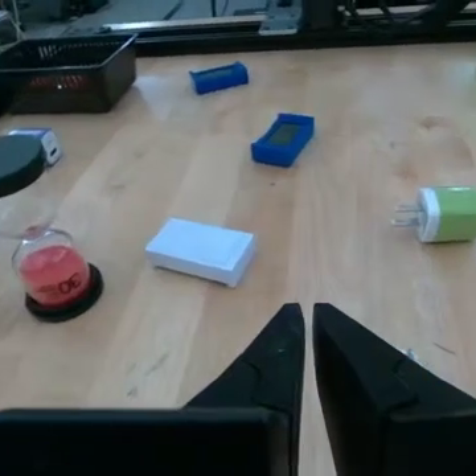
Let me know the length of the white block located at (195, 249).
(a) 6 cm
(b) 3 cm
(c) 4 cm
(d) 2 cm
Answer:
(a) 6 cm
